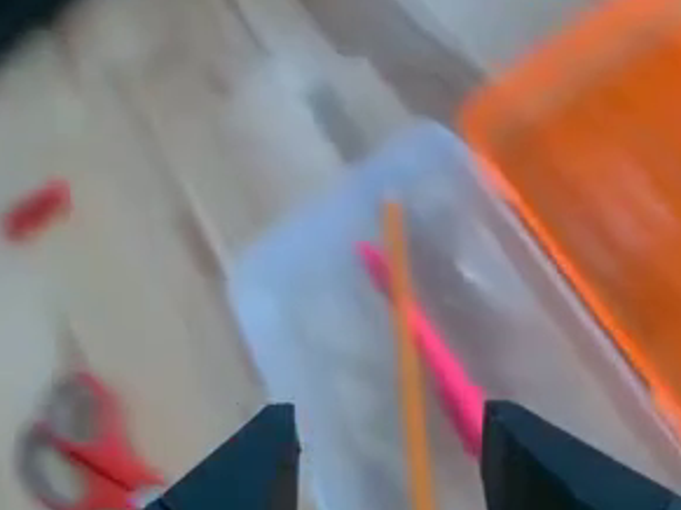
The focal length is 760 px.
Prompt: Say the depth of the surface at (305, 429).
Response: Approximately 0.353 m

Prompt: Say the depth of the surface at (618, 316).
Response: Approximately 0.319 m

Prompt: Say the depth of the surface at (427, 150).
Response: Approximately 0.369 m

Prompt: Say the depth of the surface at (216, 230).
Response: Approximately 0.449 m

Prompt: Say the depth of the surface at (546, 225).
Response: Approximately 0.351 m

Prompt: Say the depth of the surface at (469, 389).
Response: Approximately 0.325 m

